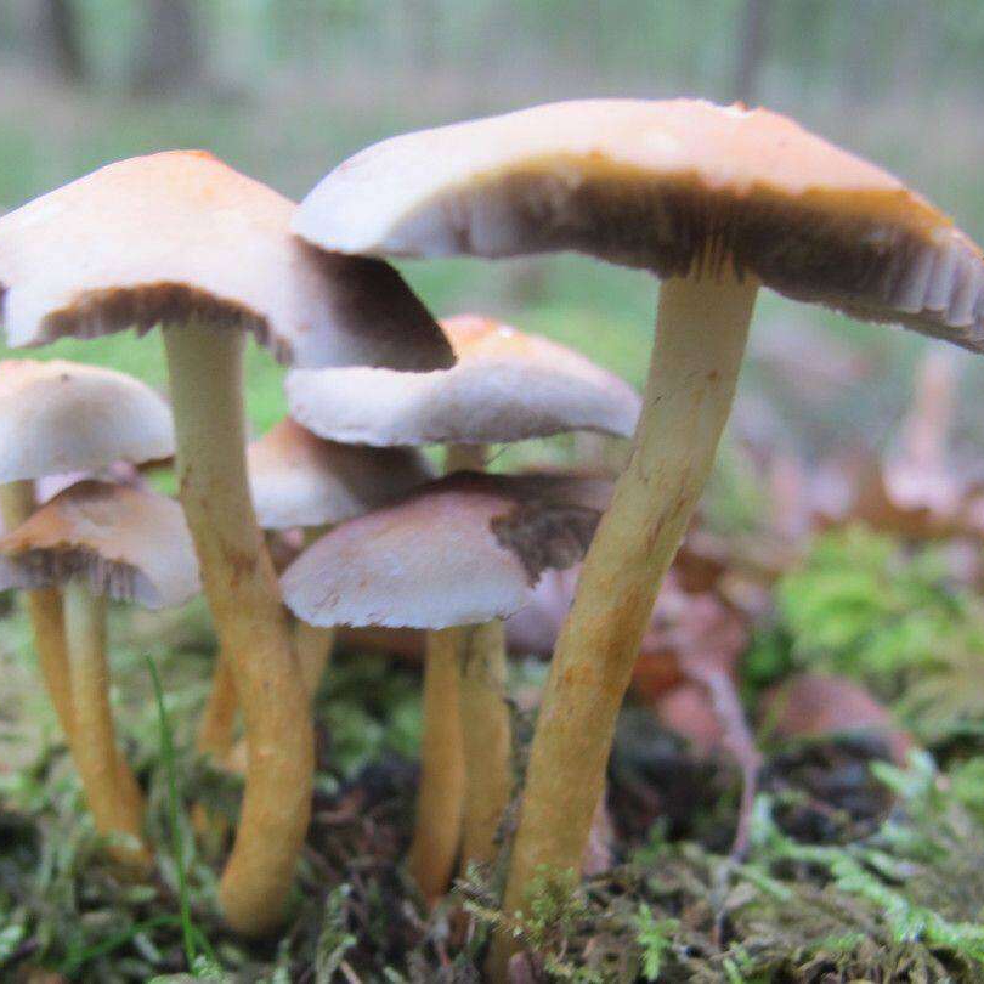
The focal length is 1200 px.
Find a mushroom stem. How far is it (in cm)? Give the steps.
Pixel: (626, 580)
Edges: (495, 978), (725, 270)
Size in pixels = √((725 − 495)² + (978 − 270)²) = 744 px
True size ≈ 5.7 cm
Distance = focal length × true size ÷ size in pixels = 1200 × 5.7 ÷ 744 = 9.2 cm
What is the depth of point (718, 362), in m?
0.09
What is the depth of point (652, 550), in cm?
9.1
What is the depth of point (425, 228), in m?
0.07
